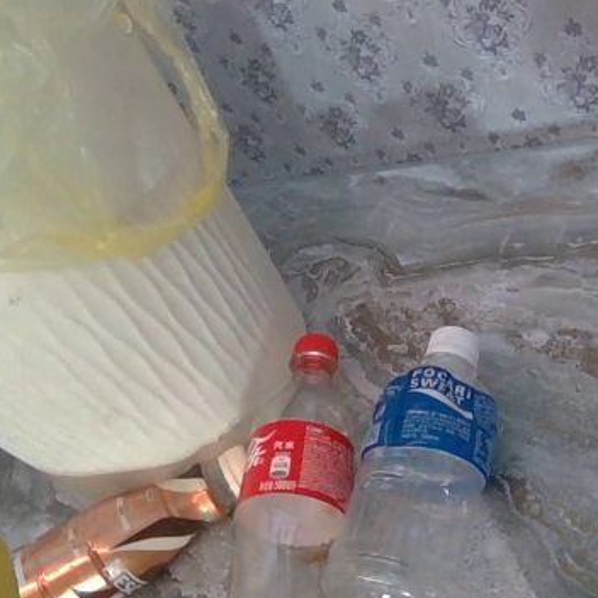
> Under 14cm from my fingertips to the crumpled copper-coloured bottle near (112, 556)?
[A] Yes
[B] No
B
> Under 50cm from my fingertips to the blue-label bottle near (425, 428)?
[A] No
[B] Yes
B
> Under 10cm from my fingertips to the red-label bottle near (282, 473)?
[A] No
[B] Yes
A
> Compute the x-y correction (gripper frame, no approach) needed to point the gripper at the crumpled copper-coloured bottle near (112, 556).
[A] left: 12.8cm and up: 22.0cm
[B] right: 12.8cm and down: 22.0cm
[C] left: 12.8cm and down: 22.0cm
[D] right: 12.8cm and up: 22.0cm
C
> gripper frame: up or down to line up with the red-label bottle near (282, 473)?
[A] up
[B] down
B
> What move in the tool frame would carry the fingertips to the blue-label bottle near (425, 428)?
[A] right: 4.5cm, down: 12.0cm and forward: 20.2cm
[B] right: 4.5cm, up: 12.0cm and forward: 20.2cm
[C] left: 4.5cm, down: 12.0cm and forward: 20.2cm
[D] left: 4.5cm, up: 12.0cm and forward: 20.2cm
A
